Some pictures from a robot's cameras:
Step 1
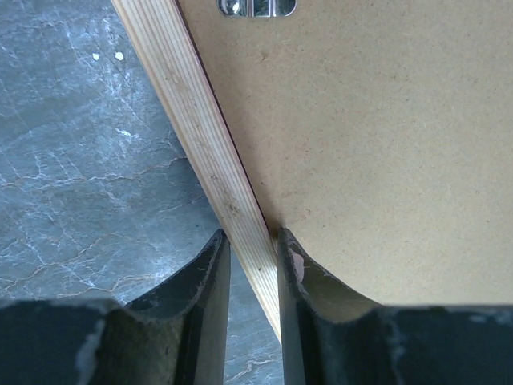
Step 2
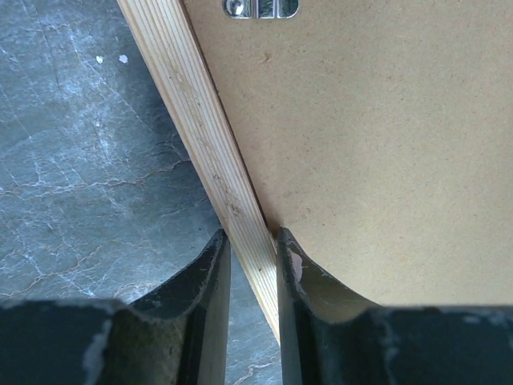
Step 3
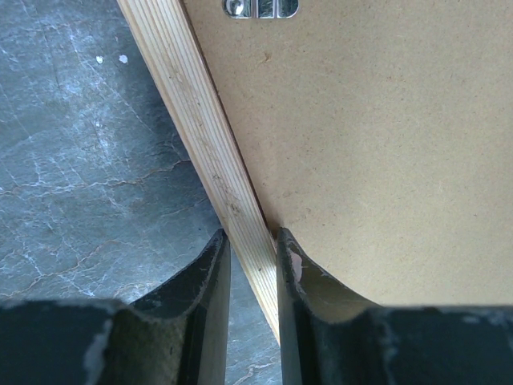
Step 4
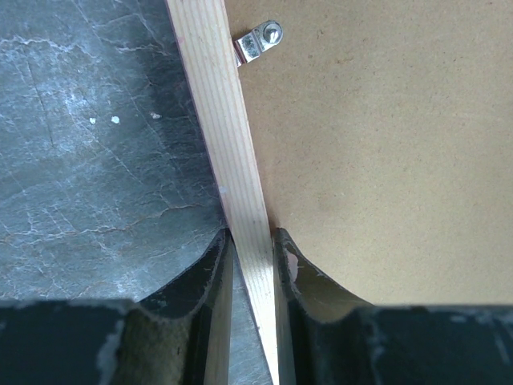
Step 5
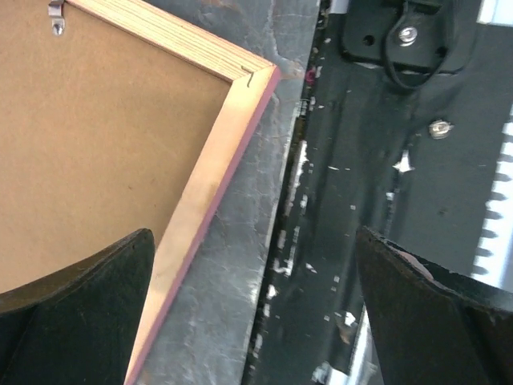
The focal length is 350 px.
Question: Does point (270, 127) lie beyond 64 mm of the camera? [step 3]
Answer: Yes.

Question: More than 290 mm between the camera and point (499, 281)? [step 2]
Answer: No.

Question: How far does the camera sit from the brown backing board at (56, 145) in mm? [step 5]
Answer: 231

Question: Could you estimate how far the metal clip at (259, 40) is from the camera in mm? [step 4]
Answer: 116

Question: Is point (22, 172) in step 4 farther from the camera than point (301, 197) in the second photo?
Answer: No.

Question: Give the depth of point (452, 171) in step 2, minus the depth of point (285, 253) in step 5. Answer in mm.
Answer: -51

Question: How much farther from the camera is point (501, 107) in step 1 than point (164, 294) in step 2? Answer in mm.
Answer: 68

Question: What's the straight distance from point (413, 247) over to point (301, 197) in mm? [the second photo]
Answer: 73

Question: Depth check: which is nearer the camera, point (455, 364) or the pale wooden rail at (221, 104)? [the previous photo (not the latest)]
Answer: point (455, 364)

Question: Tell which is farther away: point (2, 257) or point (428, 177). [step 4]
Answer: point (428, 177)

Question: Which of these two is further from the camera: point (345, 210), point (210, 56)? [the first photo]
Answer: point (345, 210)

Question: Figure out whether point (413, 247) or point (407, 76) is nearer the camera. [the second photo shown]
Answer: point (407, 76)

